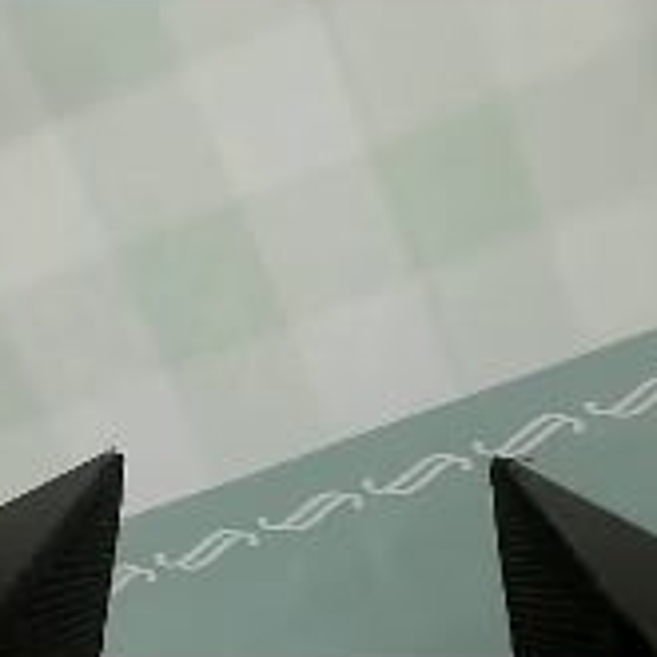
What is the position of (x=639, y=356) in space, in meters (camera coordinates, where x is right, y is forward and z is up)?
(0.090, 0.277, -0.008)

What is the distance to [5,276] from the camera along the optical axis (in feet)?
0.91

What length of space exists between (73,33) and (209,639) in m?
0.19

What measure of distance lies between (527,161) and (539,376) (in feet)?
0.20

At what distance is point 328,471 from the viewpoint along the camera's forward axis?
0.29m

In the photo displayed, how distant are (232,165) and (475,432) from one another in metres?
0.10

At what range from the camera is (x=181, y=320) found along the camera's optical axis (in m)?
0.28

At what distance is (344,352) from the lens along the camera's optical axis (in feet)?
0.92

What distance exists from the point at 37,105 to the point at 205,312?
74 mm

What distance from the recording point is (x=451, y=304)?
0.902 ft

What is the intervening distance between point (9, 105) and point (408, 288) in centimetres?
12.2

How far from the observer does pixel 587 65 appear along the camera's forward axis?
25.7 centimetres

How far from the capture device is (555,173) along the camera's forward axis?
26.5 centimetres

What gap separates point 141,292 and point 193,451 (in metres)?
0.05

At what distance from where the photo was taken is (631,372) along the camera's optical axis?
0.28 metres

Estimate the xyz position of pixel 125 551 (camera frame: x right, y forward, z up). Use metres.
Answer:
(-0.064, 0.298, -0.070)

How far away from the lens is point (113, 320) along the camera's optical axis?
279 millimetres

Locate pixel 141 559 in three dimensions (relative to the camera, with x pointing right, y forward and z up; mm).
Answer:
(-59, 299, -73)
